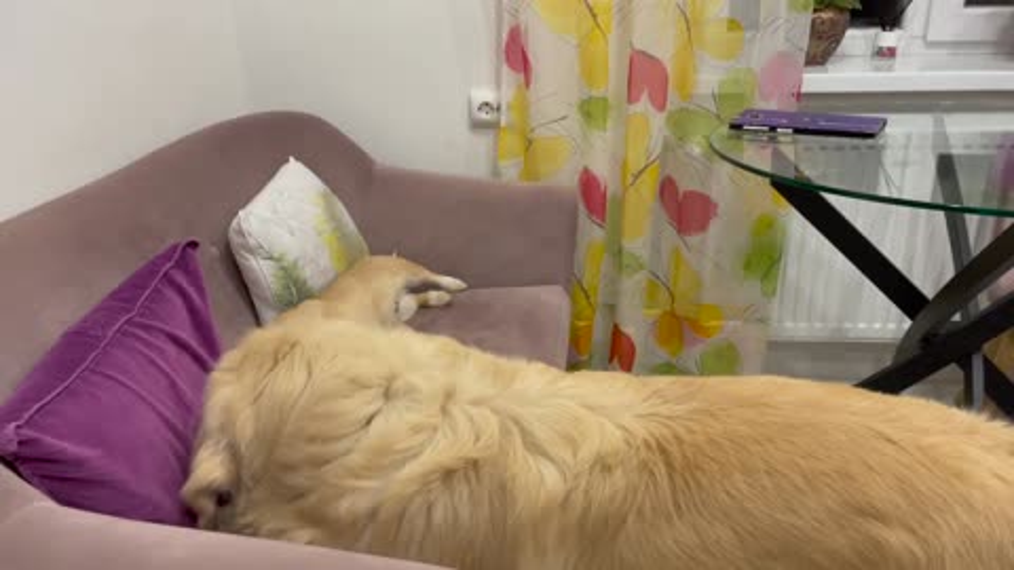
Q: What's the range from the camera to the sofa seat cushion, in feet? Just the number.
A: 10.2
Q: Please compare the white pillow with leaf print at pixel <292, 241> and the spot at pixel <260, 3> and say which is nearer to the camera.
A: white pillow with leaf print at pixel <292, 241>
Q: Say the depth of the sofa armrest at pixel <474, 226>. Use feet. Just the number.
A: 11.0
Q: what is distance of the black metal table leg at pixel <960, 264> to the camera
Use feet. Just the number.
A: 10.5
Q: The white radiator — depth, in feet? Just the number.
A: 12.0
